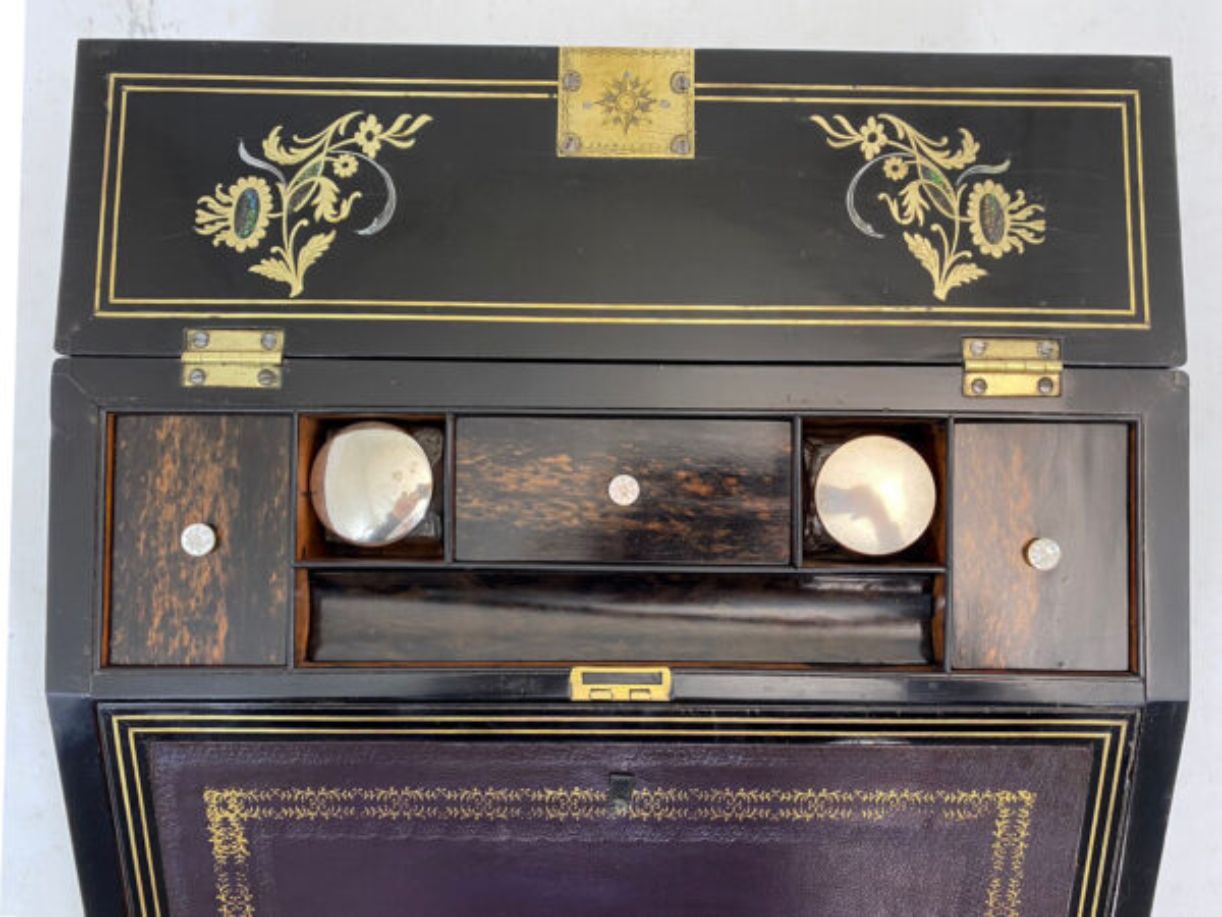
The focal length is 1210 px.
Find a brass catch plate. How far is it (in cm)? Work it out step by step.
Position in the image: (626, 102)
Edges: (559, 102), (695, 104)
Apparent span = √((695 − 559)² + (104 − 102)²) = 136 px
Real span ≈ 4.4 cm
Depth = focal length × real span / apparent span = 1210 × 4.4 / 136 = 39.1 cm
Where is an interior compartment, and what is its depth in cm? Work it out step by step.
Position in the image: (618, 620)
Edges: (306, 614), (929, 620)
Apparent span = √((929 − 306)² + (620 − 614)²) = 623 px
Real span ≈ 20.3 cm
Depth = focal length × real span / apparent span = 1210 × 20.3 / 623 = 39.4 cm
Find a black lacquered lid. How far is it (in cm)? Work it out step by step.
Position in the image: (620, 206)
Edges: (74, 198), (1174, 214)
Apparent span = √((1174 − 74)² + (214 − 198)²) = 1100 px
Real span ≈ 35.0 cm
Depth = focal length × real span / apparent span = 1210 × 35.0 / 1100 = 38.5 cm
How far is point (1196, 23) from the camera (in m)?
0.481
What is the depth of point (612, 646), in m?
0.390
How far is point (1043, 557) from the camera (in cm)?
37.8
